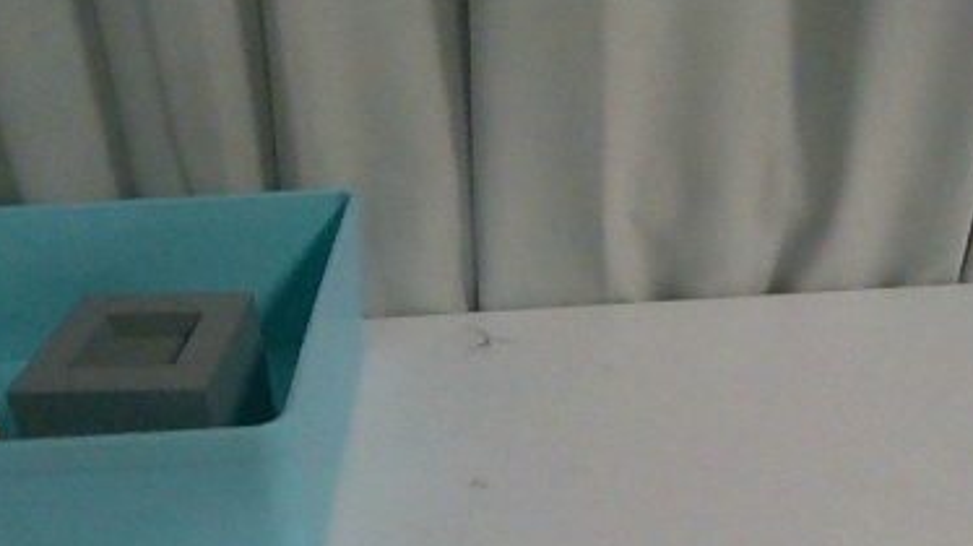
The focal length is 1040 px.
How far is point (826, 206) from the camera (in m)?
0.666
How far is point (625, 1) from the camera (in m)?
0.569
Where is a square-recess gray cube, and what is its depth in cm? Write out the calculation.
Location: (131, 362)
Edge pixels: (28, 368), (264, 357)
Size in the image = √((264 - 28)² + (368 - 357)²) = 236 px
Real size ≈ 11.2 cm
Distance = focal length · real size / size in the image = 1040 · 11.2 / 236 = 49.4 cm
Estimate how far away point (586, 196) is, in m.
0.639
